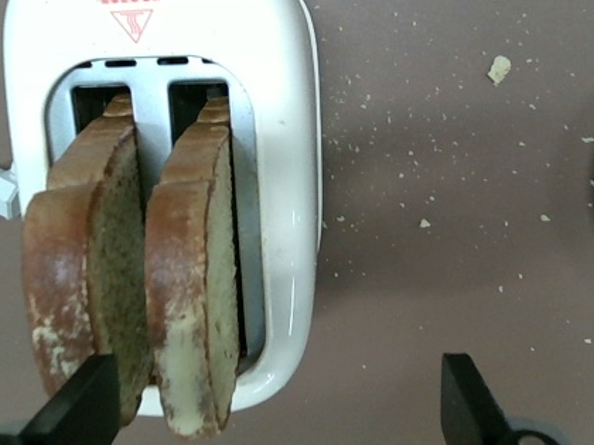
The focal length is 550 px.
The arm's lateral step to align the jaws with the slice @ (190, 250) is 2.8 centimetres to the left.
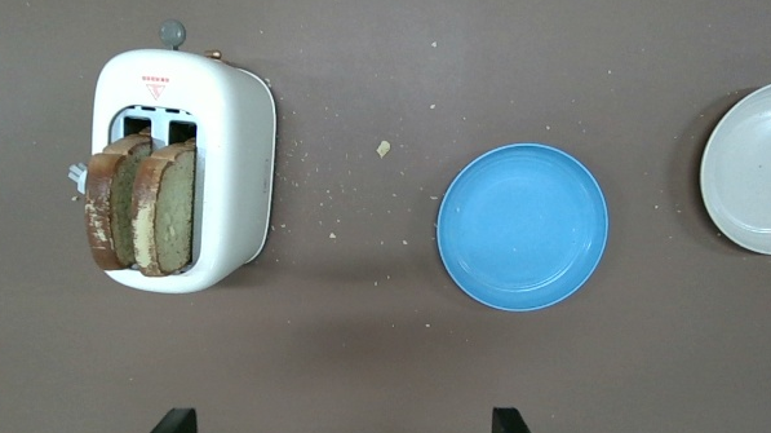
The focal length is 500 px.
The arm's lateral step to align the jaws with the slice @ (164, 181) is 15.6 centimetres to the left.
